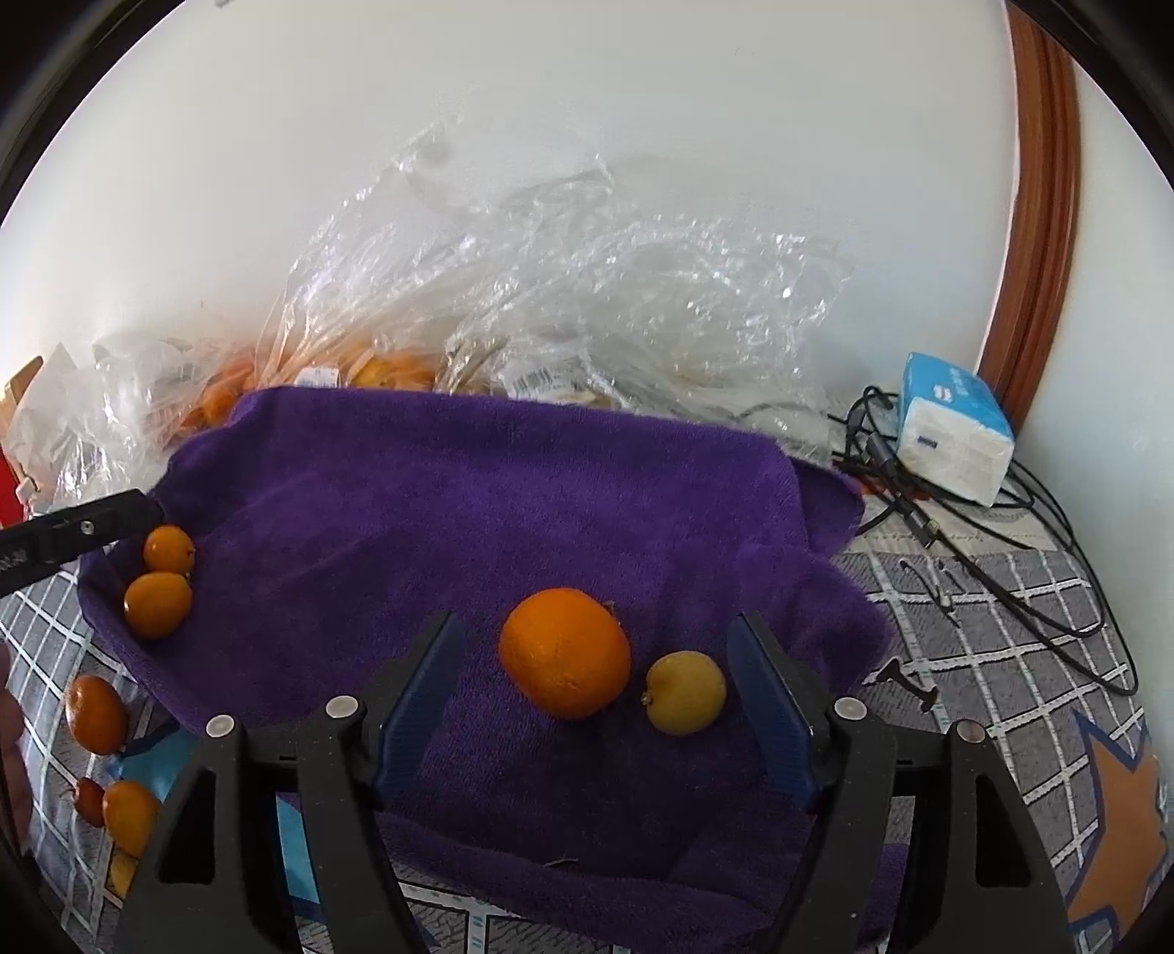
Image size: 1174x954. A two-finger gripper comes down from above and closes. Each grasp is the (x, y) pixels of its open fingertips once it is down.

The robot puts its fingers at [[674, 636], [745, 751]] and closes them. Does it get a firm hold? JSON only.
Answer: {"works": true}

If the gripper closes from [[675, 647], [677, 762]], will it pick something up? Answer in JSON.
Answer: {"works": true}

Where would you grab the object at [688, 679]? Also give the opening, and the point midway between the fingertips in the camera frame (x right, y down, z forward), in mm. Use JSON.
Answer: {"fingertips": [[658, 771], [693, 642]], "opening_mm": 51, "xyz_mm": [27, 67, 138]}

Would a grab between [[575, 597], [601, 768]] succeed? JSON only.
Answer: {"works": true}

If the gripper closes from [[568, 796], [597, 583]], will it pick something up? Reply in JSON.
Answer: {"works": true}

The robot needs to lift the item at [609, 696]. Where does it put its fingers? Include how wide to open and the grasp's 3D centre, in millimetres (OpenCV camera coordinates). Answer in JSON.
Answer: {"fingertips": [[484, 714], [632, 625]], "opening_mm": 61, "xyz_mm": [-11, 56, 143]}

